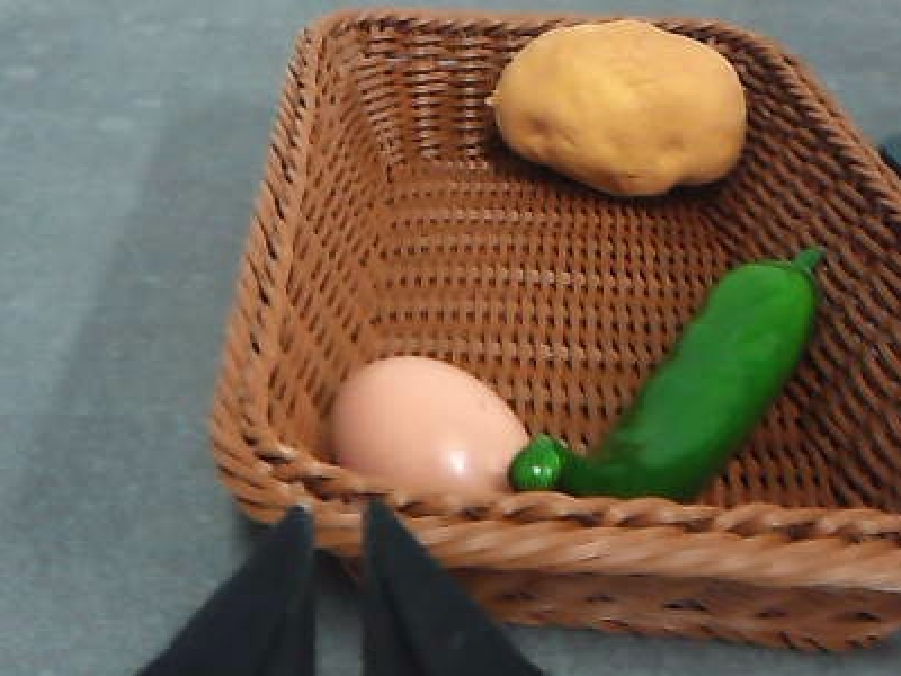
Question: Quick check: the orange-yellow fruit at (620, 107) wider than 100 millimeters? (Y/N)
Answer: N

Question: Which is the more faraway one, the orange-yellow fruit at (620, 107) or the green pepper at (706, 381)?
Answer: the orange-yellow fruit

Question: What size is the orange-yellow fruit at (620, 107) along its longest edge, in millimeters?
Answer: 94 millimeters

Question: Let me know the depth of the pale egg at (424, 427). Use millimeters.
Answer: 244 millimeters

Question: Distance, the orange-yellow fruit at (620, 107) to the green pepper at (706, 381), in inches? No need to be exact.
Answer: 5 inches

